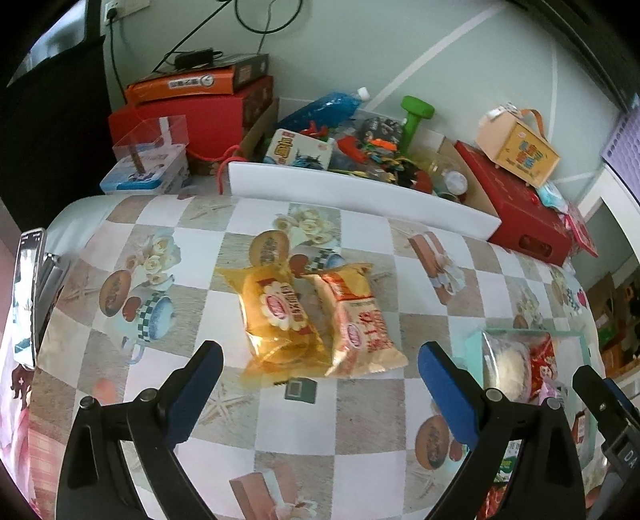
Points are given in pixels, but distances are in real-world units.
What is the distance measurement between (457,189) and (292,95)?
1.302 ft

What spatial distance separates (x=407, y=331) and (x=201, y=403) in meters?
0.194

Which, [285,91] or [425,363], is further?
[285,91]

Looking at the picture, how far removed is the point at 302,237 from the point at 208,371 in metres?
0.186

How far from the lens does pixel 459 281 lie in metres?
0.261

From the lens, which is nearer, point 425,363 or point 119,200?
point 425,363

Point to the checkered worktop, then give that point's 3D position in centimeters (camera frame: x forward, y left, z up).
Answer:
(360,408), at (17.8, -3.4, -10.9)

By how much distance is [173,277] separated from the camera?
0.209 meters

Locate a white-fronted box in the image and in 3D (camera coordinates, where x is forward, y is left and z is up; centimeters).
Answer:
(360, 196), at (29.4, -5.2, 9.8)

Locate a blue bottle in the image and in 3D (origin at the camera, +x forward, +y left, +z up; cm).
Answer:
(324,108), at (39.6, -1.1, 32.1)

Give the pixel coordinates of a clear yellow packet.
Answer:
(280, 320)

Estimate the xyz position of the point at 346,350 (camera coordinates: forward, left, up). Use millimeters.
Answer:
(167, -19, -53)

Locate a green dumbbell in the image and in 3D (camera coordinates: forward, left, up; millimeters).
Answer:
[416, 116], at (406, -204, 331)

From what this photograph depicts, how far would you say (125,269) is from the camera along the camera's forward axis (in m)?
0.201

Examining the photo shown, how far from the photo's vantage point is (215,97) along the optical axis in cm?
28.5

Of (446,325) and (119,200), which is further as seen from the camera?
(119,200)

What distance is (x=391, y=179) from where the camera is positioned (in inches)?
16.00

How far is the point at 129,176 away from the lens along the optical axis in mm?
281

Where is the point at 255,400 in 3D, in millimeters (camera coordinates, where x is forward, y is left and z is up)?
(170, 49, -97)

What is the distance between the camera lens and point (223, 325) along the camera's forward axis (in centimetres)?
19.7

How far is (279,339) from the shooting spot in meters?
0.159

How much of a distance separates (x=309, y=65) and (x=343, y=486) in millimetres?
651

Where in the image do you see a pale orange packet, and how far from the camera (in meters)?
[358, 320], 0.177 meters
